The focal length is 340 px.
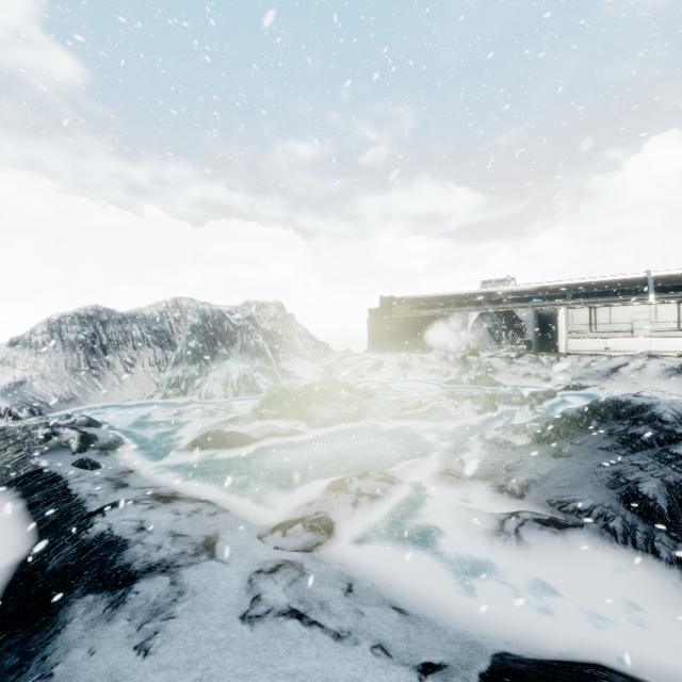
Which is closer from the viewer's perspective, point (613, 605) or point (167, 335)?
point (613, 605)

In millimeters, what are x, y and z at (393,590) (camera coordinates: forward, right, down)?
(4242, 656, 3109)

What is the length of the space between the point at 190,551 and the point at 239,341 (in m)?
19.1

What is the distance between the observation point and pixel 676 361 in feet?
51.9

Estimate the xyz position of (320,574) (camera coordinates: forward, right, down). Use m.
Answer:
(4.34, -0.26, 2.98)

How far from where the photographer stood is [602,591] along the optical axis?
4289 mm

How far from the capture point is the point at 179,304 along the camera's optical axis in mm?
25969

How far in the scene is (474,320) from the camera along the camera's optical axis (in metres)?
23.1

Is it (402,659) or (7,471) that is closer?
(402,659)

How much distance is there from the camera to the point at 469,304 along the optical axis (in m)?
30.2

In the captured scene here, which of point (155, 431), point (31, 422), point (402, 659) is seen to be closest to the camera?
point (402, 659)

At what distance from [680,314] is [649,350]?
212 centimetres

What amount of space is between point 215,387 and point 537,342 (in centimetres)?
1901

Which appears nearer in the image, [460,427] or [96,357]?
[460,427]

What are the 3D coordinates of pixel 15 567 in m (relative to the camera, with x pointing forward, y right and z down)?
(4.90, -4.68, 3.26)

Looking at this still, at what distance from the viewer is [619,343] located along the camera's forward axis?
18672 mm

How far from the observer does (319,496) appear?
6.63 meters

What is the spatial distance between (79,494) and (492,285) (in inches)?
1131

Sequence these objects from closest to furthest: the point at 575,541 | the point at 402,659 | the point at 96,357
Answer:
the point at 402,659
the point at 575,541
the point at 96,357

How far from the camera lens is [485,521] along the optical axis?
18.4 ft

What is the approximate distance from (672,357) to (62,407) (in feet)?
97.4

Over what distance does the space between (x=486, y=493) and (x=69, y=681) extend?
6267mm

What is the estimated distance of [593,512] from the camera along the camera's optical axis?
5375 mm
